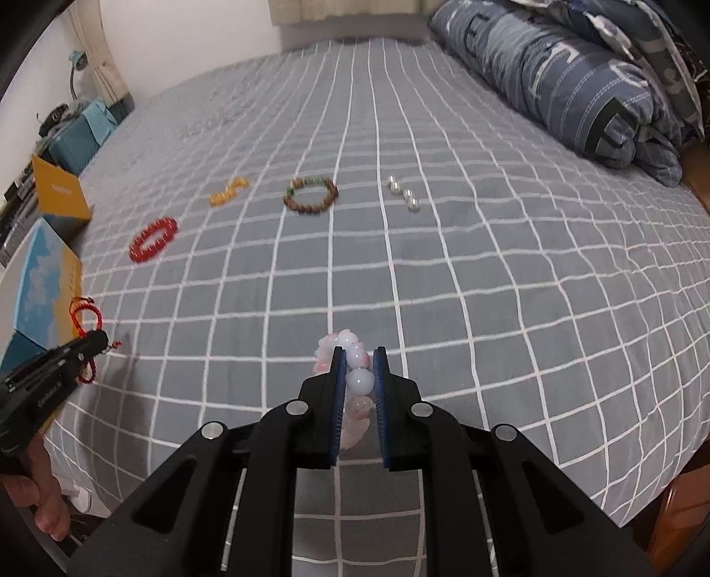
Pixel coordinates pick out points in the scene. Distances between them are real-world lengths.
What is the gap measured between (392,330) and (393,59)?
2.851ft

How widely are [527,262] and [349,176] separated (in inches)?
8.23

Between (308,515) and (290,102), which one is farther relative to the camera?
(290,102)

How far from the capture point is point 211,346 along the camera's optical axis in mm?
191

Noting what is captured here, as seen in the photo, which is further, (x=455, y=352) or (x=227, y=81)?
(x=227, y=81)

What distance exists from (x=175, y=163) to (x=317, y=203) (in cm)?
38.1

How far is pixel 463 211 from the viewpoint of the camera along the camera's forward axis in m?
0.250

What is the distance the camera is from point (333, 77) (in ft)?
1.935

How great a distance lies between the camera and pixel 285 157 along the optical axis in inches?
13.35

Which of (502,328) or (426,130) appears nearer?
(502,328)

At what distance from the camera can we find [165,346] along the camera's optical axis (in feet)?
0.627

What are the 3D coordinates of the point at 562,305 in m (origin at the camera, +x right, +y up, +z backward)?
(0.169, -0.014, -0.185)

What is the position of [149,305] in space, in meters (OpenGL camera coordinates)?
(-0.216, -0.016, -0.215)

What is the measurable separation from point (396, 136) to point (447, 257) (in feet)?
0.768

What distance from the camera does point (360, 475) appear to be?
0.136 meters

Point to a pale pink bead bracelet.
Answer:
(357, 371)

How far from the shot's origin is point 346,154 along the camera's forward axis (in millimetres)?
327

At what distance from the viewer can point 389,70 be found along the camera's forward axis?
1.969ft
